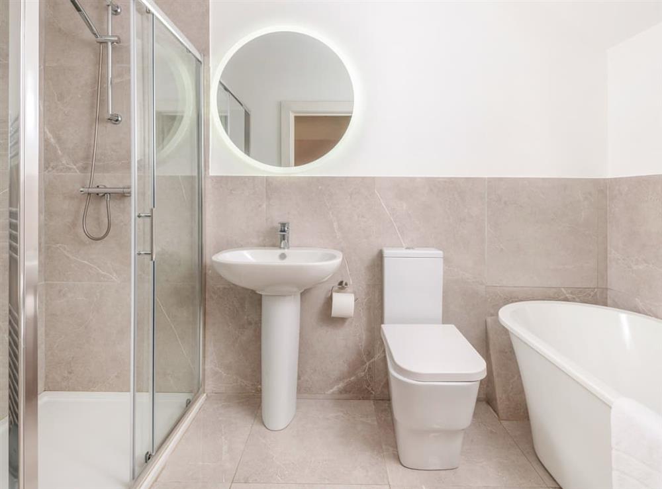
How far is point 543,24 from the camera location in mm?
2188

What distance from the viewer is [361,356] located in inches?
90.1

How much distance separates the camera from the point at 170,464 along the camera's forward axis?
5.49ft

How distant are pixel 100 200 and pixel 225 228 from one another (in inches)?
24.1

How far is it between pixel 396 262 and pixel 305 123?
874mm

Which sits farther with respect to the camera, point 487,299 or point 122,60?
point 487,299

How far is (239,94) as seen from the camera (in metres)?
2.27

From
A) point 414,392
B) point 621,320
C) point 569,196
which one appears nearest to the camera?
point 414,392

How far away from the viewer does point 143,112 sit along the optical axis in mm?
1591

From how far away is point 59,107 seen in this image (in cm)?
207

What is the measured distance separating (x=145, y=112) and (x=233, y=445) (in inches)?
55.6

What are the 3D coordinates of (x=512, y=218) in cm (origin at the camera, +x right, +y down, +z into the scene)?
(95, -14, 222)

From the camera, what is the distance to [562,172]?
2225 mm

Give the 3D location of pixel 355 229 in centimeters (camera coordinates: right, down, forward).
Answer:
(13, -8, 225)

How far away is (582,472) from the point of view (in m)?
1.36

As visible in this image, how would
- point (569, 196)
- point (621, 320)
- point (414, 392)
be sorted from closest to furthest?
point (414, 392), point (621, 320), point (569, 196)

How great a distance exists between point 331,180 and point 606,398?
1.53 meters

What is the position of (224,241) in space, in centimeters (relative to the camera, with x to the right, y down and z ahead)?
(-57, -2, 228)

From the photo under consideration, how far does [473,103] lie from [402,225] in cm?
74

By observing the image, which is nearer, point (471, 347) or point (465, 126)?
point (471, 347)

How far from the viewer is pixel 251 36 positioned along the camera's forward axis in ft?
7.38

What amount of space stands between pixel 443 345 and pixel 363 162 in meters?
1.03

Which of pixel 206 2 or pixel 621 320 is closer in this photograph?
pixel 621 320
